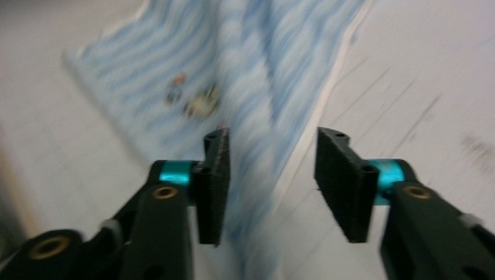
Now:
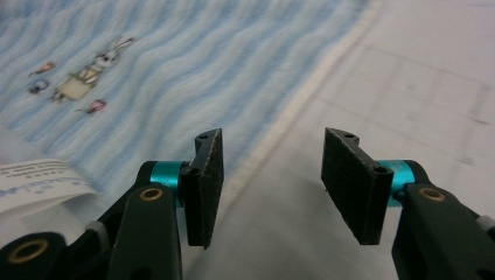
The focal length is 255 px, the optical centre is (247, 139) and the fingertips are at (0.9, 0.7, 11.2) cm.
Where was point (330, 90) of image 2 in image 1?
[331, 95]
